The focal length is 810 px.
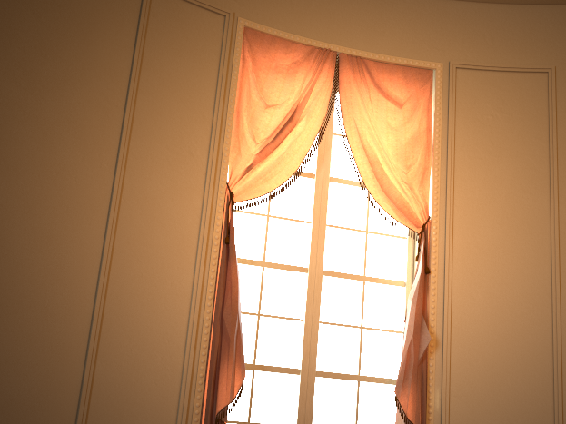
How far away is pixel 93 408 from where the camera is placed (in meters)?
4.04

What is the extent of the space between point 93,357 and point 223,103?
5.48 ft

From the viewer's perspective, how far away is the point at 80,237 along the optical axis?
13.7 ft

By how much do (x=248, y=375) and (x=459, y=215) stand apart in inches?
64.2

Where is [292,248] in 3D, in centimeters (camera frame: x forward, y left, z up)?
(498, -6, -22)

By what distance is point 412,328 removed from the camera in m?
4.68

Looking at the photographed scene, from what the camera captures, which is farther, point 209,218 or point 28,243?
point 209,218

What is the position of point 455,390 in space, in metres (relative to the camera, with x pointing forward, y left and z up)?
(4.66, -1.01, -1.05)

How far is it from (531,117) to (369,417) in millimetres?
2189

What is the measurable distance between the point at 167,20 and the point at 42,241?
155cm

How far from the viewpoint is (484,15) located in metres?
5.44

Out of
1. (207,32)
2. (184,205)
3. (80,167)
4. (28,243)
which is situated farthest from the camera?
(207,32)

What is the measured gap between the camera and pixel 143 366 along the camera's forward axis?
4.22 meters

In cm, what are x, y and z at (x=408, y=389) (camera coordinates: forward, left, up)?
(456, -72, -102)

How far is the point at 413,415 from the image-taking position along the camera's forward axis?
4.52m

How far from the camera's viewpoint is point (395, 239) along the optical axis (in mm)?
5180

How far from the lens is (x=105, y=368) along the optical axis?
4.12 m

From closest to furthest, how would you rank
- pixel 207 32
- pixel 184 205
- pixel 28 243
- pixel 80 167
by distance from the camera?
pixel 28 243 → pixel 80 167 → pixel 184 205 → pixel 207 32

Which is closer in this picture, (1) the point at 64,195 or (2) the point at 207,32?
(1) the point at 64,195

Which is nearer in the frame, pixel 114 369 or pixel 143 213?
pixel 114 369

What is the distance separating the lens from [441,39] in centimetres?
538

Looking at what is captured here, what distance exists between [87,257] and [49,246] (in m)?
0.21

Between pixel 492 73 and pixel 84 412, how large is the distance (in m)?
3.30
